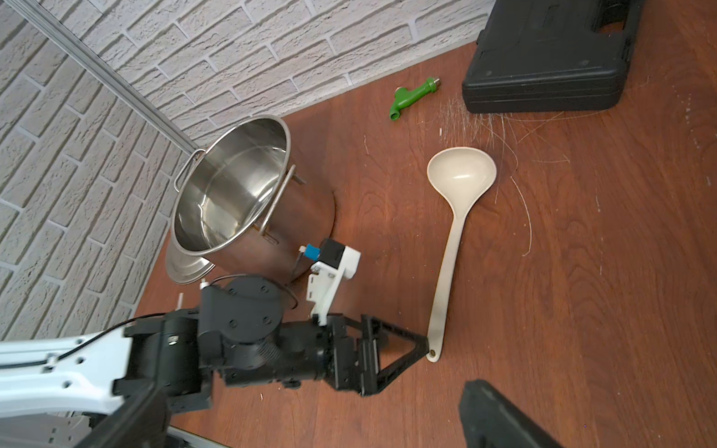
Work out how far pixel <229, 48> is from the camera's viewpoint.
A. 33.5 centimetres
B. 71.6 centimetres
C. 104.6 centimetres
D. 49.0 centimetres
B
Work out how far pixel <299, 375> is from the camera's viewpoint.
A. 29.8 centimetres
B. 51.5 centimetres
A
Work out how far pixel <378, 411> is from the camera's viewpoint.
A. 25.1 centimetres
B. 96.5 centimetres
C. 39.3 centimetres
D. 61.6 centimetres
C
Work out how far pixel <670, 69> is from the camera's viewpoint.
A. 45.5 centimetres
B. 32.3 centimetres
A
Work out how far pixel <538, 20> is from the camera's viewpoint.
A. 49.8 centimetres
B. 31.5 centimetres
A
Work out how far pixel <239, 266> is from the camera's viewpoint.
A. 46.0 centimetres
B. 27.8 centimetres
A
